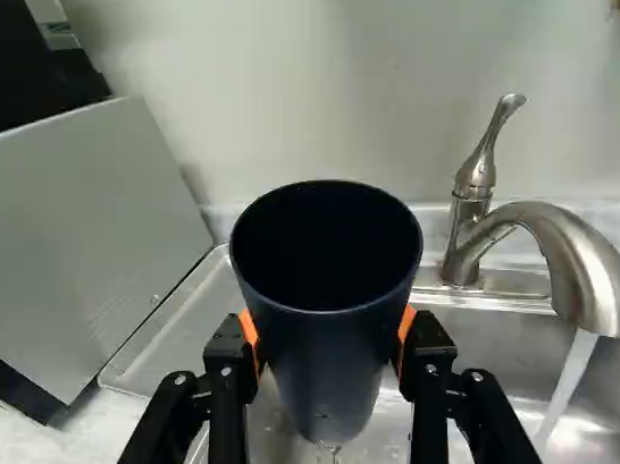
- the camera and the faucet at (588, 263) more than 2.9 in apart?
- Yes
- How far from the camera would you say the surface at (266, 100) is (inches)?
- 18.4 in
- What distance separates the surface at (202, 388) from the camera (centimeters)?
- 11.8 cm
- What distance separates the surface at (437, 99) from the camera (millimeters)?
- 393 mm
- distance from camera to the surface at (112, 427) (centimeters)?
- 33.1 cm
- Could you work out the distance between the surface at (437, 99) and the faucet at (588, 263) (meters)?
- 0.308 m
